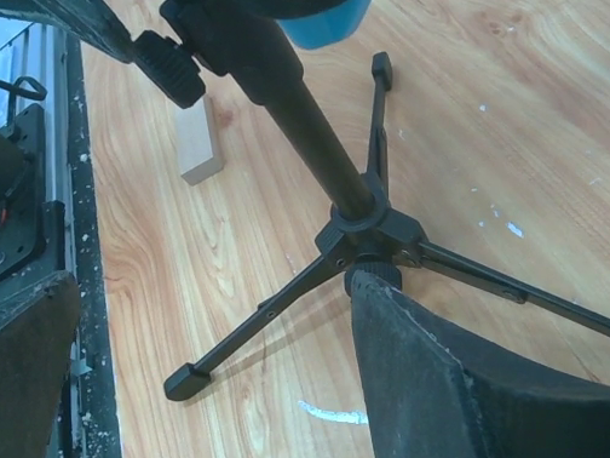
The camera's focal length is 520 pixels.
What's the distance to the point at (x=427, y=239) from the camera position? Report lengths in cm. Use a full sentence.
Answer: The point at (x=427, y=239) appears at a camera distance of 22.0 centimetres.
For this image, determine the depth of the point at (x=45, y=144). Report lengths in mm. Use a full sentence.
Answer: From the lens, the point at (x=45, y=144) is about 439 millimetres away.
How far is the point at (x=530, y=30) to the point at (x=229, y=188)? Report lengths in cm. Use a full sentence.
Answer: The Euclidean distance from the point at (x=530, y=30) to the point at (x=229, y=188) measures 17.9 centimetres.
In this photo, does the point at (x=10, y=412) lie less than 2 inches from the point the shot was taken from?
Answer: nope
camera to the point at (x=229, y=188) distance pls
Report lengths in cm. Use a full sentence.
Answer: The point at (x=229, y=188) lies at roughly 31.3 centimetres from the camera.
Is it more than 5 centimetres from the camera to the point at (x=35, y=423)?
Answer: yep
